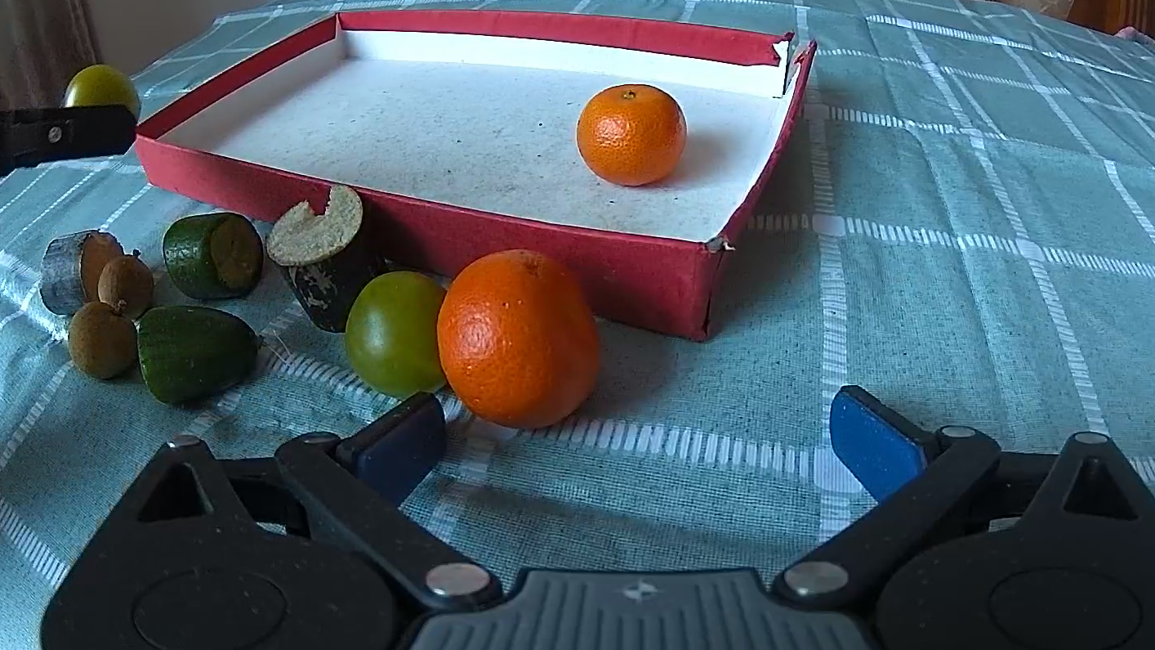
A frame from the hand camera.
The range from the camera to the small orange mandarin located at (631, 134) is 0.227 m.
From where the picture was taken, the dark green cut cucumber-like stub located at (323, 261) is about 0.165 m away.
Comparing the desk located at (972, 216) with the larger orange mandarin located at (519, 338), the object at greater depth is the desk.
